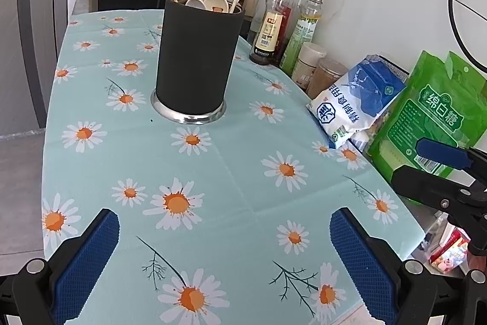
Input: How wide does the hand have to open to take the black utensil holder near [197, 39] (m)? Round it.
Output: 0.10 meters
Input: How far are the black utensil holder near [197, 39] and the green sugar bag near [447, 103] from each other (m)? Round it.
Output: 0.37 meters
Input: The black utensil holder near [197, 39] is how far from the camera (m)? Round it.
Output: 0.30 meters
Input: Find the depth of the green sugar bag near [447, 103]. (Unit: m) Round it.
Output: 0.29 meters
